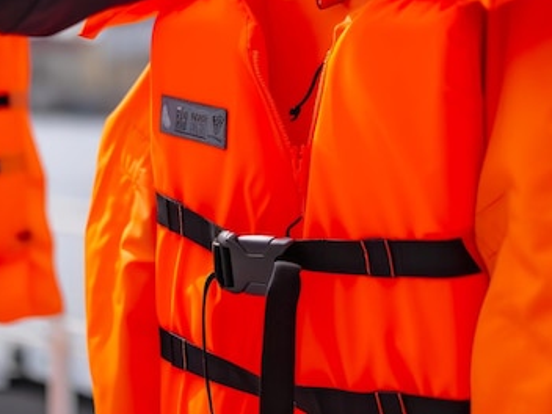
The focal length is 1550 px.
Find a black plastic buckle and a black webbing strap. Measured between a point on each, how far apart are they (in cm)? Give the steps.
Black plastic buckle: pixel (246, 261), depth ≈ 146.1 cm
Black webbing strap: pixel (336, 251), depth ≈ 141.8 cm
Offset across the image ≈ 8.4 cm
Depth offset = 146.1 − 141.8 = 4.3 cm
Total distance = √(offset across the image² + depth offset²) = √(8.4² + 4.3²) = 9.4 cm
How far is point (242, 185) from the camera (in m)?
1.506
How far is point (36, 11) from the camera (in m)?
1.308
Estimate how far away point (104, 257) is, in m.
1.693
